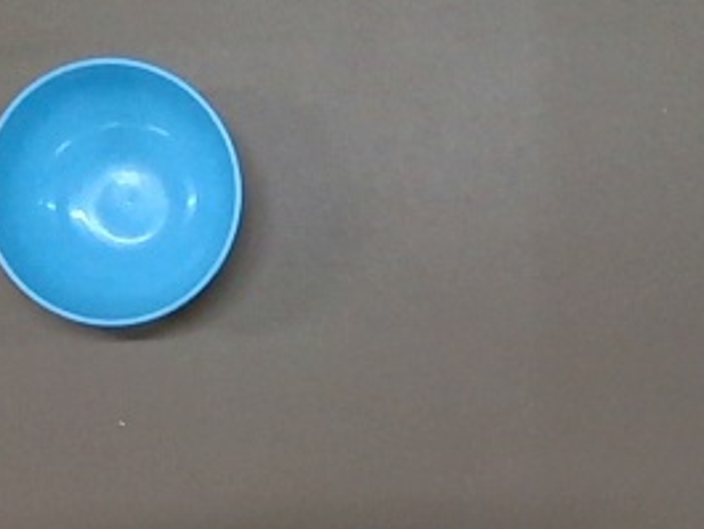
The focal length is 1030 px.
Depth estimate for the blue bowl at pixel 112,192, please. -> ~55.9cm
distance camera the point at 468,115 -> ~58.2cm
Taking depth into account, what's the distance between the blue bowl at pixel 112,192 and the point at 452,267? -> ~19.0cm
Could you estimate how far the point at 123,410 is from the camera? -> ~57.1cm
the depth at the point at 243,51? -> ~57.8cm
distance from camera to the point at 320,51? -> ~58.0cm
